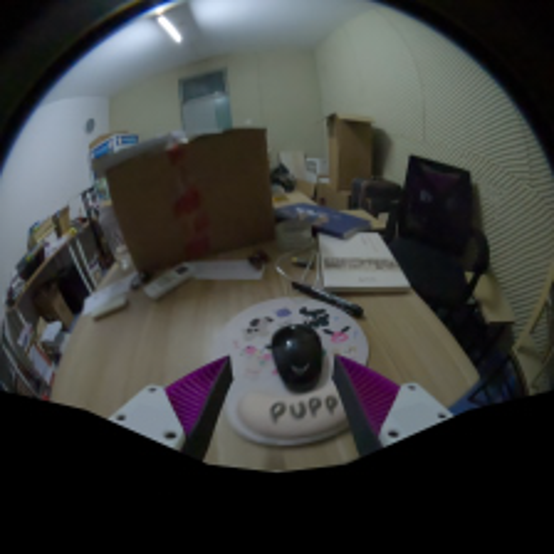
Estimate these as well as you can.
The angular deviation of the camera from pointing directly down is 55 deg.
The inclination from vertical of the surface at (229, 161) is 1 deg.
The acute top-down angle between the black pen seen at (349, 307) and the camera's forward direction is 44 deg.
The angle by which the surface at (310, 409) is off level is 2 deg.
